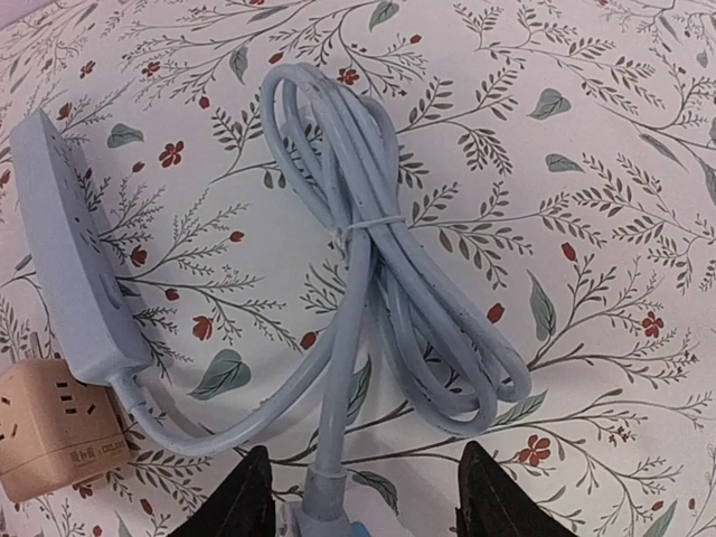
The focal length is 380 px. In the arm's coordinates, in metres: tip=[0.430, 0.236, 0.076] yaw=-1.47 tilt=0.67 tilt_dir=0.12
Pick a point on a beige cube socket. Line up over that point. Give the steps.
Beige cube socket: pixel (60, 431)
Spot straight below the gripper: (366, 422)
Gap right in the image ≈ -0.127 m
Gap up in the image ≈ -0.008 m
Image right, in the arm's axes = (cos(yaw), sin(yaw)) = (cos(-1.47), sin(-1.47)) = (0.101, -0.995)
Image up, in the arm's axes = (-sin(yaw), cos(yaw)) = (0.995, 0.101)
Move = gap right * image right + gap up * image up = -0.127 * (0.101, -0.995) + (-0.008) * (0.995, 0.101) = (-0.021, 0.126) m
Goal = tip + move = (0.430, 0.236) + (-0.021, 0.126) = (0.409, 0.362) m
Length of the move = sqrt((-0.021)^2 + 0.126^2) = 0.128 m
Lined up to begin with (within 0.02 m)? 0.128 >= 0.02, so no
